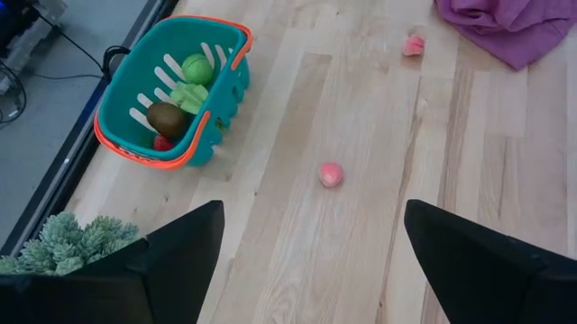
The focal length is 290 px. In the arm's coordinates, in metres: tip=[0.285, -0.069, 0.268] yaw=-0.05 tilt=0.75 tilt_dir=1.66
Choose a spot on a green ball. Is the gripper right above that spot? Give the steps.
Green ball: pixel (196, 68)
Going straight down, the gripper lands at: (328, 265)
Gap right in the picture ≈ -0.194 m
Gap up in the picture ≈ 0.297 m
Picture right, in the arm's axes = (cos(yaw), sin(yaw)) = (cos(-0.05), sin(-0.05)) = (0.999, -0.050)
Picture up, in the arm's axes = (-sin(yaw), cos(yaw)) = (0.050, 0.999)
Move = gap right × picture right + gap up × picture up = -0.194 × (0.999, -0.050) + 0.297 × (0.050, 0.999) = (-0.179, 0.306) m
New position = tip + move = (0.285, -0.069) + (-0.179, 0.306) = (0.106, 0.237) m
Distance to move = √((-0.179)² + 0.306²) = 0.355 m
Lined up (within 0.02 m)? 0.355 ≥ 0.02, so no
